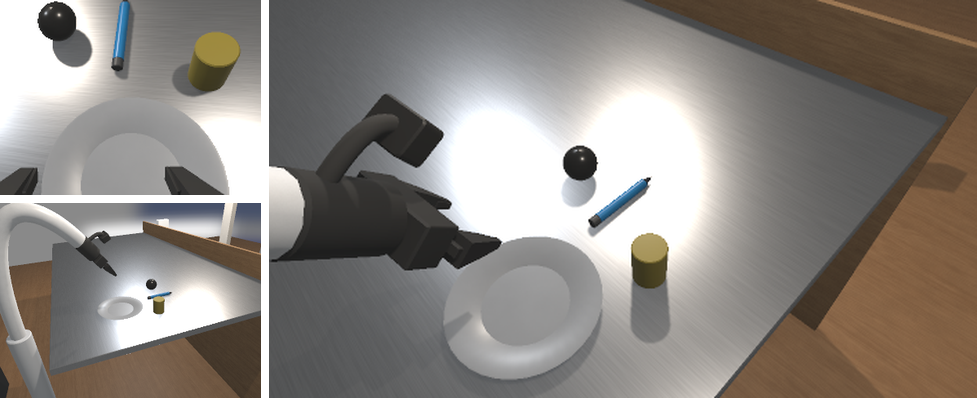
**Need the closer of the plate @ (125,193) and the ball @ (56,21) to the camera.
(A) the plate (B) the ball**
A

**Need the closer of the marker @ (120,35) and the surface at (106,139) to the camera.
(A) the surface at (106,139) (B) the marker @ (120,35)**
A

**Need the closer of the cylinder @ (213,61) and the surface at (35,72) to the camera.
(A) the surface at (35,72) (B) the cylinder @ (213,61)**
B

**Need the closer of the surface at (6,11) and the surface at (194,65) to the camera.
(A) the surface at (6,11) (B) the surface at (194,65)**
B

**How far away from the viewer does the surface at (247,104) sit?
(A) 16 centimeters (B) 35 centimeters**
B

